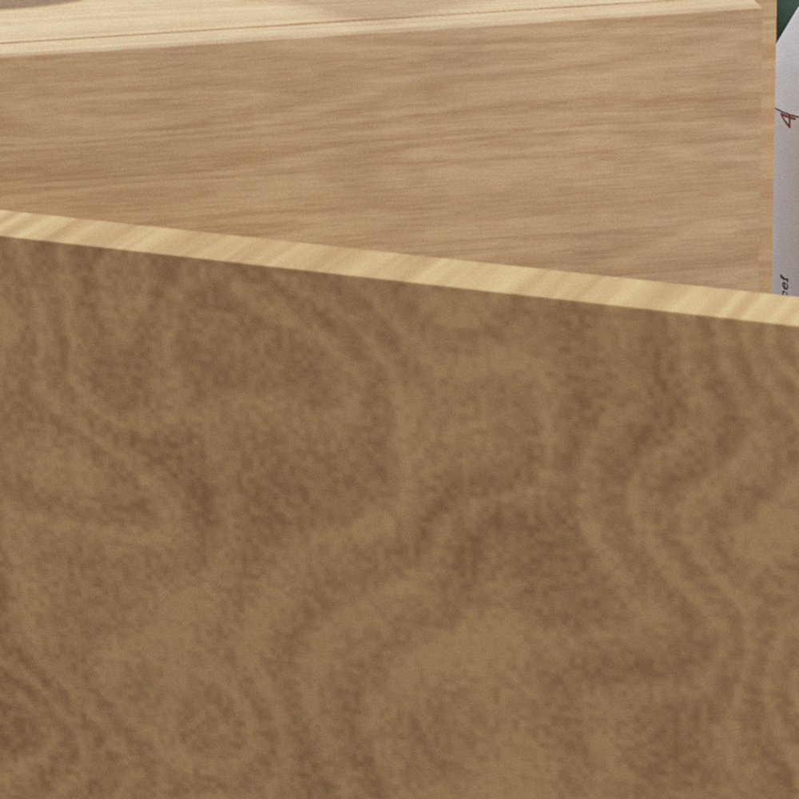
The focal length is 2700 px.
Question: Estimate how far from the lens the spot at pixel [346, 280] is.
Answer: 27 inches.

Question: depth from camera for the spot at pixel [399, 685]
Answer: 29 inches.

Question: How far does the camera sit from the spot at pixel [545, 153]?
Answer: 34 inches.

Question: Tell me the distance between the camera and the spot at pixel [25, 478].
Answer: 30 inches.

